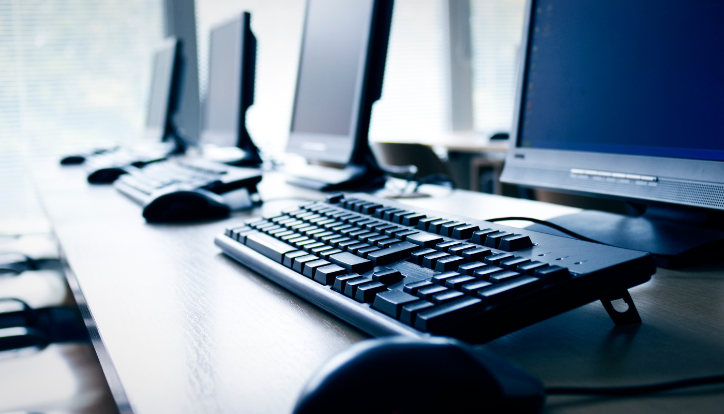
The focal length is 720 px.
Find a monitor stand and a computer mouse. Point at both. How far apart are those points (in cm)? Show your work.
Monitor stand: pixel (338, 176), depth ≈ 107.2 cm
Computer mouse: pixel (185, 207), depth ≈ 88.0 cm
Difference in the image plane ≈ 18.6 cm
Depth difference = 107.2 − 88.0 = 19.2 cm
Straight-line distance = √(difference in the image plane² + depth difference²) = √(18.6² + 19.2²) = 26.7 cm
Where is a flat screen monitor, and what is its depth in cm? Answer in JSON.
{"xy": [229, 83], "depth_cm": 152.5}
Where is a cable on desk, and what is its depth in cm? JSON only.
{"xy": [548, 225], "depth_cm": 66.4}
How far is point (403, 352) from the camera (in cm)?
39.7
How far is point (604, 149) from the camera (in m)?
0.71
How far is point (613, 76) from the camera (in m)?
0.70
